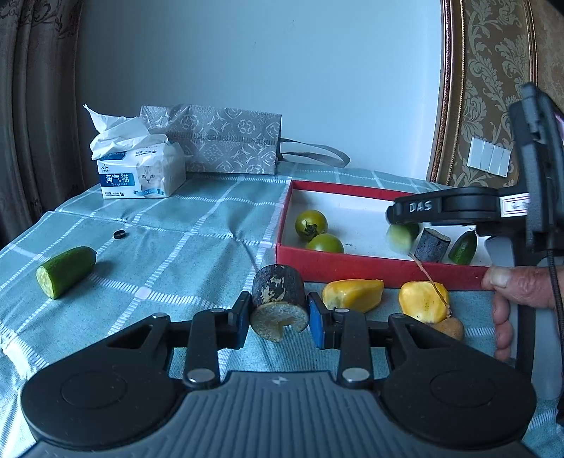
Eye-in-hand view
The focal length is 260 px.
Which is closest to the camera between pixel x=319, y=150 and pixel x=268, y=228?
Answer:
Pixel x=268, y=228.
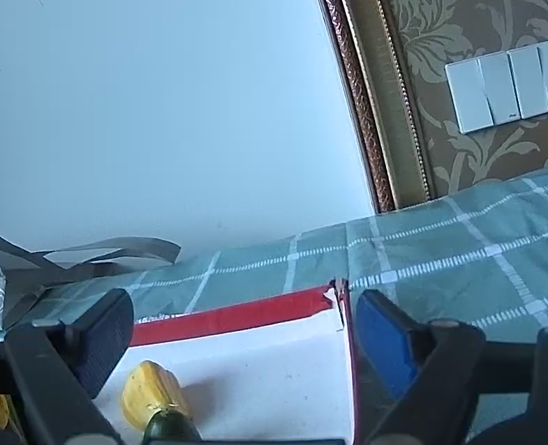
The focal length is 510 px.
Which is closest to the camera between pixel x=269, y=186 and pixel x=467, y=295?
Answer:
Pixel x=467, y=295.
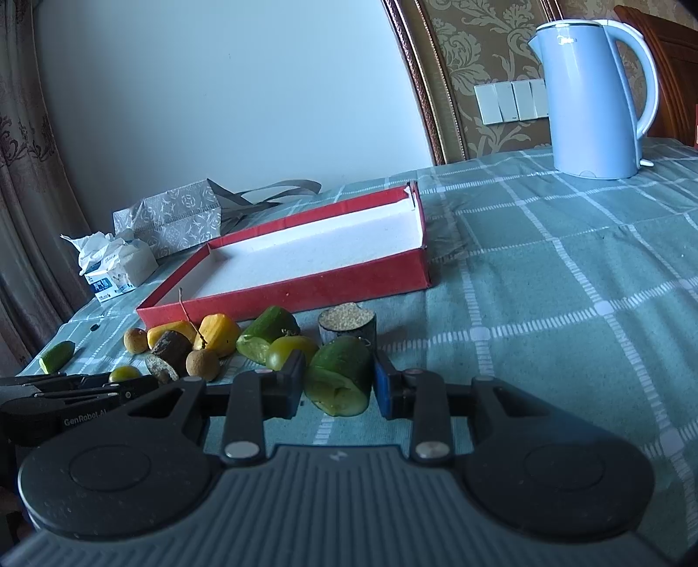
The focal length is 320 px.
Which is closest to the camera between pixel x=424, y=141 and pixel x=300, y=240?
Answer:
Pixel x=300, y=240.
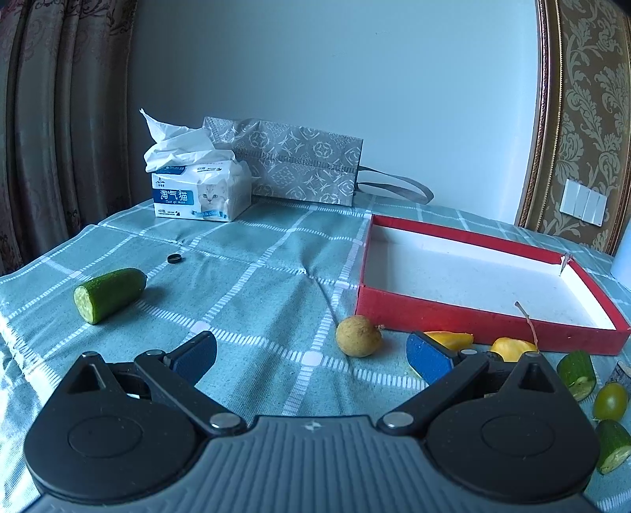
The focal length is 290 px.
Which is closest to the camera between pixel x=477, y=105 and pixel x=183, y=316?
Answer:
Pixel x=183, y=316.
